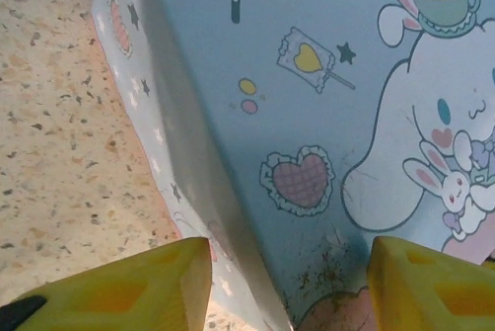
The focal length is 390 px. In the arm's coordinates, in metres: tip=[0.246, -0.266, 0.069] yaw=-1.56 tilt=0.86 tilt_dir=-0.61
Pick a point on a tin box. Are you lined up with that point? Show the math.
Tin box: pixel (363, 31)
Going straight down, the gripper lands at: (289, 260)
Error right in the image ≈ 0.015 m
Error up in the image ≈ 0.058 m
Image right, in the arm's axes = (cos(yaw), sin(yaw)) = (cos(-1.56), sin(-1.56)) = (0.011, -1.000)
Image up, in the arm's axes = (-sin(yaw), cos(yaw)) = (1.000, 0.011)
Move = error right × image right + error up × image up = 0.015 × (0.011, -1.000) + 0.058 × (1.000, 0.011) = (0.058, -0.014) m
Goal = tip + move = (0.246, -0.266) + (0.058, -0.014) = (0.304, -0.280) m
Length of the move = √(0.058² + (-0.014)²) = 0.060 m
Lined up (within 0.02 m)? 0.060 ≥ 0.02, so no
